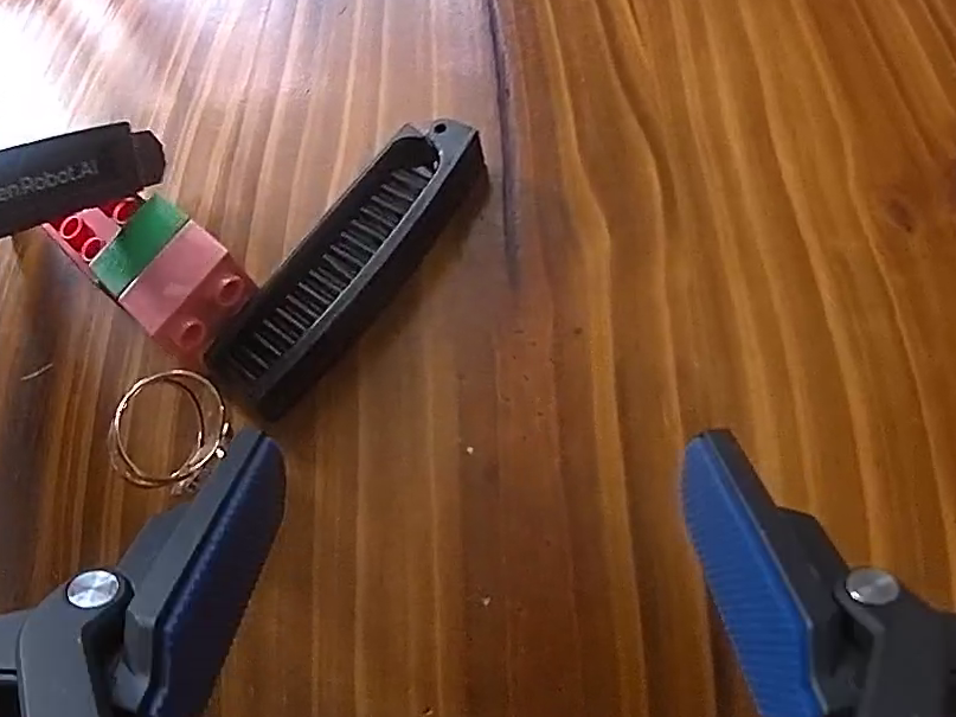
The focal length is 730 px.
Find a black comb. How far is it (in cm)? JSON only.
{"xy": [353, 286], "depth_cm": 19.3}
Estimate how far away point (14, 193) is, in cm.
13.8
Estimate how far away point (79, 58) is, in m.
0.296
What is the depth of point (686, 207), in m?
0.210
